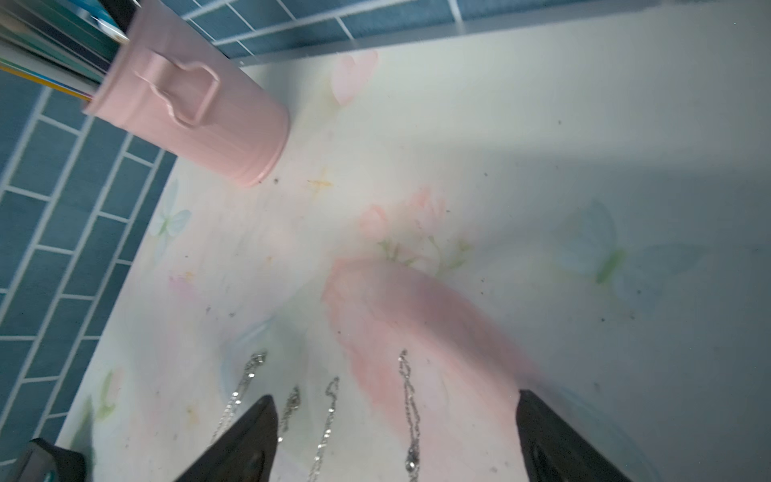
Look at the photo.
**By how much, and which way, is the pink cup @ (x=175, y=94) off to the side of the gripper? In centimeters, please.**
Left: 15.2 cm

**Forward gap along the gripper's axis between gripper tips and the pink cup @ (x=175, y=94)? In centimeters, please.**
~15.1 cm

